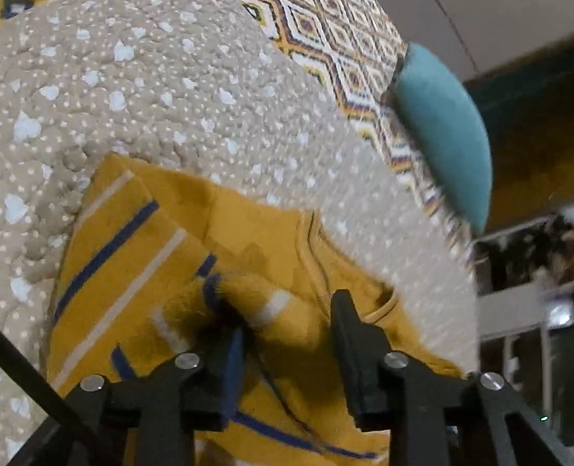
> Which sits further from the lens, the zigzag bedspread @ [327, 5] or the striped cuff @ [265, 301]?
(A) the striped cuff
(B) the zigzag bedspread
B
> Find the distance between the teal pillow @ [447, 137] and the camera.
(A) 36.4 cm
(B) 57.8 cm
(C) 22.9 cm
B
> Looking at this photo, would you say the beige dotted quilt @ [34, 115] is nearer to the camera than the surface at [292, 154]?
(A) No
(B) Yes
B
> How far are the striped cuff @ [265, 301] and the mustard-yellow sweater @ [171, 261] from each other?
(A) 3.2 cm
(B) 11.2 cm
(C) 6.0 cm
C
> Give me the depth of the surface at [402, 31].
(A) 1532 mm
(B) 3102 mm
A
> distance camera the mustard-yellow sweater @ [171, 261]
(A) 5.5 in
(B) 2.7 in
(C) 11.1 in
A
